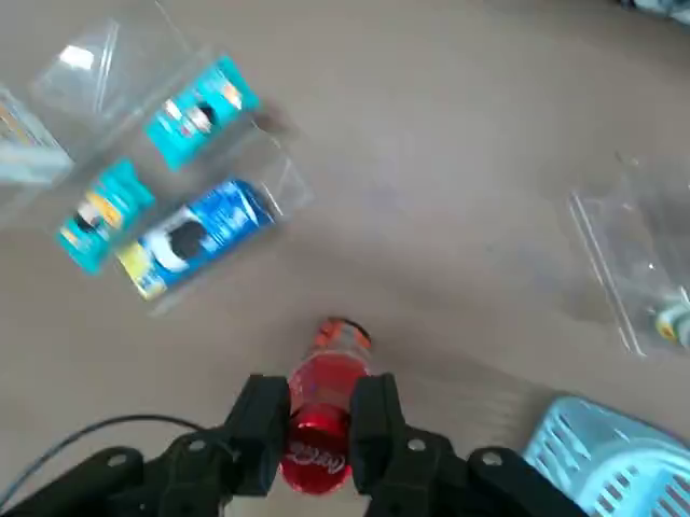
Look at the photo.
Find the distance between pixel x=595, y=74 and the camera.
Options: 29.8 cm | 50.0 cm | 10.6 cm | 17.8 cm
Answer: 50.0 cm
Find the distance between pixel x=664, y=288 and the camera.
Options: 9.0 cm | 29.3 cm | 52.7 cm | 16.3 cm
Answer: 52.7 cm
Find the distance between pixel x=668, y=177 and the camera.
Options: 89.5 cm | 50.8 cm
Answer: 50.8 cm
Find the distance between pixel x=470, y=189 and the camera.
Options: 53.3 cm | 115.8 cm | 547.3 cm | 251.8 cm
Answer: 53.3 cm
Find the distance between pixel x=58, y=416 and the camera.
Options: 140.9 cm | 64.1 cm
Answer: 64.1 cm
